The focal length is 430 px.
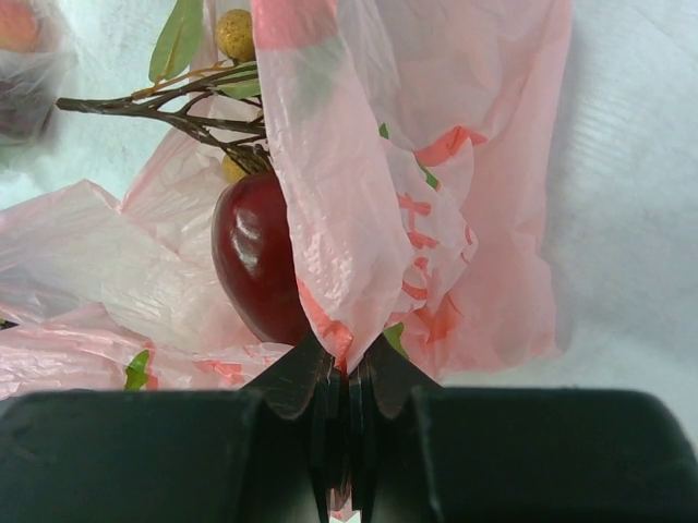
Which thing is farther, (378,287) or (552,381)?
(552,381)

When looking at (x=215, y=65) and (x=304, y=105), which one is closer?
(x=304, y=105)

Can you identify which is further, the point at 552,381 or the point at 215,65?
the point at 552,381

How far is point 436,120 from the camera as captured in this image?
217mm

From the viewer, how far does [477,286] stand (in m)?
0.234

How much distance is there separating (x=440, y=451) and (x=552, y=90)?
0.223m

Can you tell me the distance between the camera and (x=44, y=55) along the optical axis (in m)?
0.398

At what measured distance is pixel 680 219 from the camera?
0.192 metres

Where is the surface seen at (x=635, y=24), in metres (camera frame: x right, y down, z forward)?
(0.129, -0.106, 0.190)

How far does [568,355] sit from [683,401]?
51 millimetres

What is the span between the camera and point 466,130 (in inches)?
8.67

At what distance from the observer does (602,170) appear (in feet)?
0.671

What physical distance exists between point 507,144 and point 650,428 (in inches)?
8.34

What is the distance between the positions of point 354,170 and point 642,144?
167mm

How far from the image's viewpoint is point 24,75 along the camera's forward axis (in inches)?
15.13

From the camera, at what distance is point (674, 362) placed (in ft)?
0.658

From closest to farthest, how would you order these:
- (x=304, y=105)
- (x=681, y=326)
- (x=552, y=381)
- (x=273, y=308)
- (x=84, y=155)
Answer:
(x=304, y=105) < (x=273, y=308) < (x=681, y=326) < (x=552, y=381) < (x=84, y=155)

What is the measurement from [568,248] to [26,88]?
0.473m

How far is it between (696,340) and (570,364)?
0.055 metres

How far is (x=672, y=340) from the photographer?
20.0cm

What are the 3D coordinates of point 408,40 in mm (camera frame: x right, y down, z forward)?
(30, -108, 209)

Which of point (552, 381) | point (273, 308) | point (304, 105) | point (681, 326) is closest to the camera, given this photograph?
point (304, 105)

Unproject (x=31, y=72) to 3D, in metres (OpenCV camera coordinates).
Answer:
(-0.288, -0.172, 0.388)
